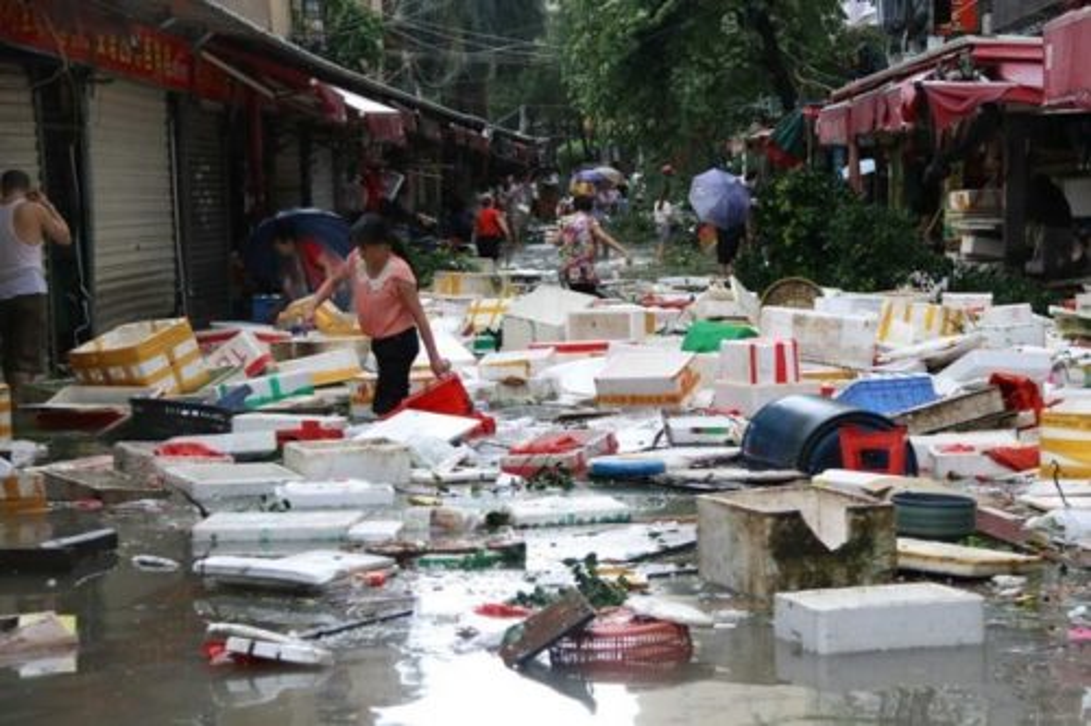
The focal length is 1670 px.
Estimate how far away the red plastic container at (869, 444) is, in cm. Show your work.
Edge pixels: (839, 448), (907, 448)
Physical size ≈ 36.3 cm
Apparent size = 907 − 839 = 68 px
Depth = focal length × physical size / apparent size = 1670 × 36.3 / 68 = 891.5 cm
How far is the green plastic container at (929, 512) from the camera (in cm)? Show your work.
Edge pixels: (895, 514), (976, 519)
Physical size ≈ 36.8 cm
Apparent size = √((976 − 895)² + (519 − 514)²) = 81 px
Depth = focal length × physical size / apparent size = 1670 × 36.8 / 81 = 758.7 cm
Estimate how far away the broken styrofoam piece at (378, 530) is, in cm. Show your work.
Edge pixels: (346, 532), (402, 531)
Physical size ≈ 26.2 cm
Apparent size = √((402 − 346)² + (532 − 531)²) = 56 px
Depth = focal length × physical size / apparent size = 1670 × 26.2 / 56 = 781.3 cm
